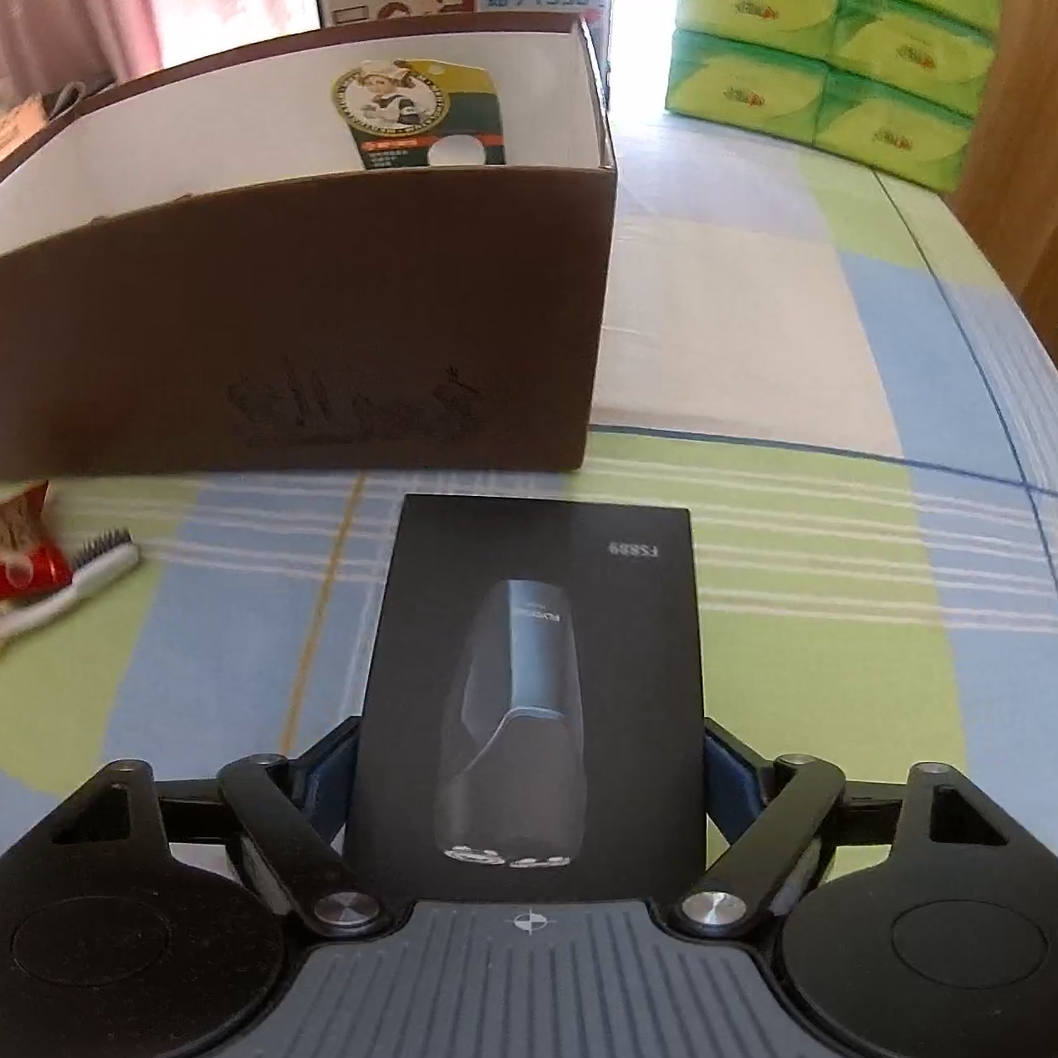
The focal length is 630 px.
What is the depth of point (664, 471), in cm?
22.7
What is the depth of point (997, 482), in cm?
22.7
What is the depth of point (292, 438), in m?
0.211
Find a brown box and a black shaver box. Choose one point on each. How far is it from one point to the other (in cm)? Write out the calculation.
Brown box: pixel (361, 319), depth ≈ 16.2 cm
Black shaver box: pixel (533, 726), depth ≈ 11.3 cm
Difference across the image ≈ 11.1 cm
Depth difference = 16.2 - 11.3 = 4.9 cm
Straight-line distance = √(difference across the image² + depth difference²) = √(11.1² + 4.9²) = 12.1 cm
